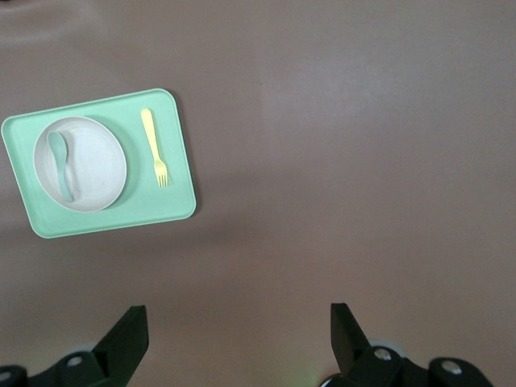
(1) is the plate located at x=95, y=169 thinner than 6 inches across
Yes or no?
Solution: No
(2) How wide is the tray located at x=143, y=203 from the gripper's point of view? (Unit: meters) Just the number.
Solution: 0.267
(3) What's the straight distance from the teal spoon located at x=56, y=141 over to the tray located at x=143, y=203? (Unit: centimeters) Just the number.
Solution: 21.2
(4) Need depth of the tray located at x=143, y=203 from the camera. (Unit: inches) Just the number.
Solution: 26.0
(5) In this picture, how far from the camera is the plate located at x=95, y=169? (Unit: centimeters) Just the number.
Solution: 65.2
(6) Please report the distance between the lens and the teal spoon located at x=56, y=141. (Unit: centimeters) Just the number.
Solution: 62.9
